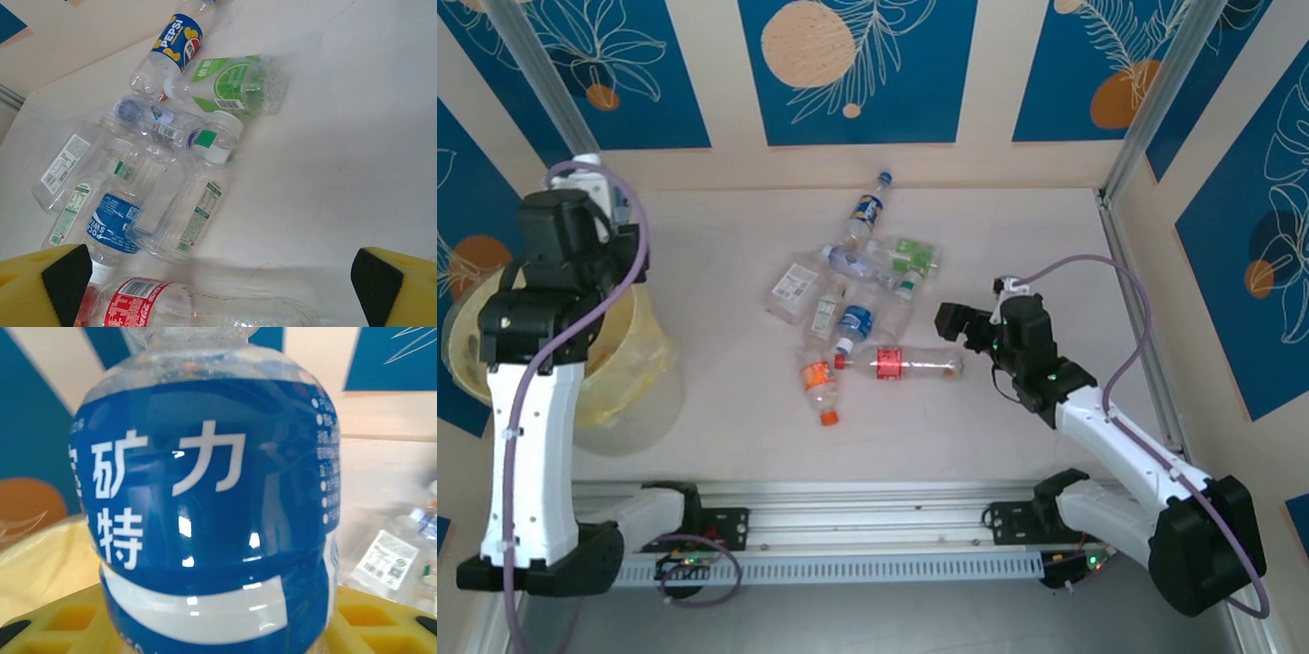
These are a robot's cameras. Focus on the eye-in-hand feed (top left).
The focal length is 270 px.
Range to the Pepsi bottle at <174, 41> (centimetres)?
39.3 cm
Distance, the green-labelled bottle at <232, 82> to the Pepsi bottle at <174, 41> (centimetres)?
16.2 cm
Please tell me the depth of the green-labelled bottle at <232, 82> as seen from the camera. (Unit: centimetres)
28.8 cm
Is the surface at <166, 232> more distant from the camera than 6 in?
yes
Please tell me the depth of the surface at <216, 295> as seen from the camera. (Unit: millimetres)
248 mm
